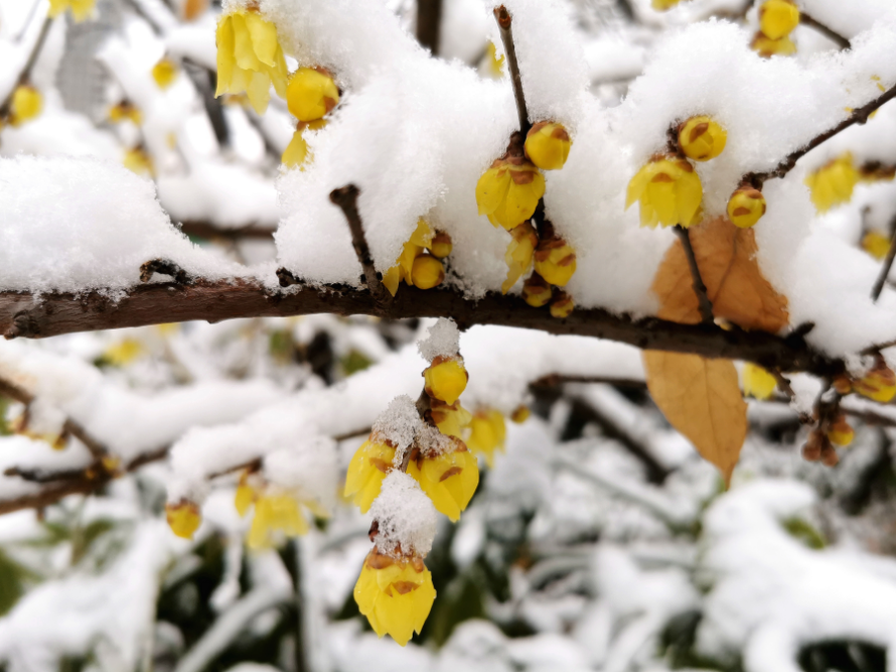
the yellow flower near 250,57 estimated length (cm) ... 2.5
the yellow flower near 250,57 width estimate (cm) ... 1.6
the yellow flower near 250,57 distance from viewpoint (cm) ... 15.0
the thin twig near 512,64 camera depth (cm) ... 13.7
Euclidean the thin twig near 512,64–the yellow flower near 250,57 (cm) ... 6.1
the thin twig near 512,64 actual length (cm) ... 2.7
